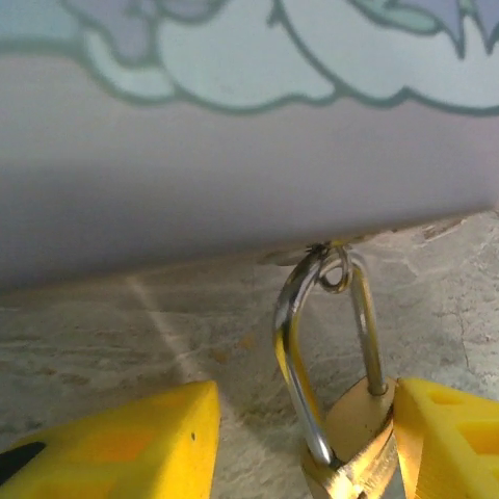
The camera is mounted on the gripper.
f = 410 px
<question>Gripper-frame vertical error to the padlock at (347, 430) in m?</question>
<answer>A correction of 0.007 meters down.</answer>
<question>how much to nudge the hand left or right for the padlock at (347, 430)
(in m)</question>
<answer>0.010 meters right, more or less.</answer>
